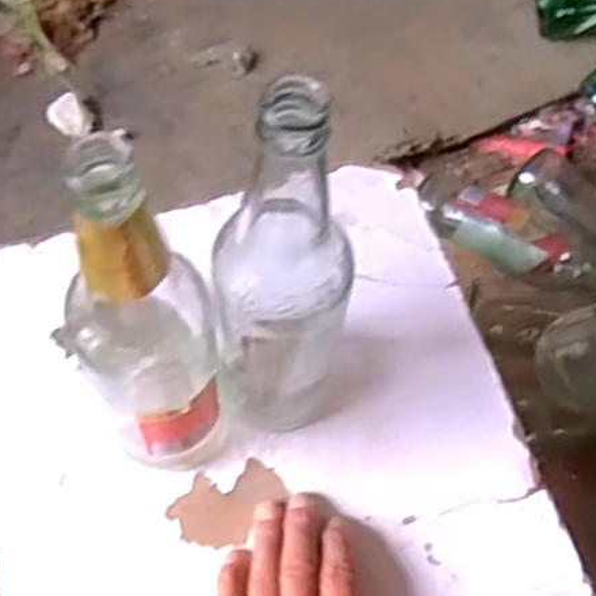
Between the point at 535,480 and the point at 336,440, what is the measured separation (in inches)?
4.85

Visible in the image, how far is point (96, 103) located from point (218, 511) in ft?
1.87

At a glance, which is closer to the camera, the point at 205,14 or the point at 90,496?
the point at 90,496

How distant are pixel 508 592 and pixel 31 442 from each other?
0.30m

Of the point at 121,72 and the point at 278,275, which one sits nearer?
the point at 278,275

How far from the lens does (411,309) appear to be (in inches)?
22.94

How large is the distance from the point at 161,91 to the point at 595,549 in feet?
2.03

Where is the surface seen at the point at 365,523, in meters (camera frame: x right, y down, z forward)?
(0.040, 0.133, 0.515)

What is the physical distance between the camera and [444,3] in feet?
3.36

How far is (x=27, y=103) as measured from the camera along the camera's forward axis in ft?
3.12

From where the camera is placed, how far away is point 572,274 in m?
0.84

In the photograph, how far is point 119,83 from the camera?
96.5 centimetres

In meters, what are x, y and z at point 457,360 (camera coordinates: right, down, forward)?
(0.101, 0.041, 0.567)

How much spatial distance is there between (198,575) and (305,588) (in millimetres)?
68

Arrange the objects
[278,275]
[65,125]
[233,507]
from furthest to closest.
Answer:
1. [65,125]
2. [233,507]
3. [278,275]

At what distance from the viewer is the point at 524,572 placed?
0.51 metres

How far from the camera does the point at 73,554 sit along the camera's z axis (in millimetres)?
503

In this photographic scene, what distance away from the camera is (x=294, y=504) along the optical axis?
20.08 inches

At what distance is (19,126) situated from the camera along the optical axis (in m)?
0.94

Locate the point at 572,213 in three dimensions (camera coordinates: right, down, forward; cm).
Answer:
(27.2, -8.2, 90.0)

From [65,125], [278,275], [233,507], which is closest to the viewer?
[278,275]

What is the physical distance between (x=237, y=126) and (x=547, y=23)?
13.68 inches
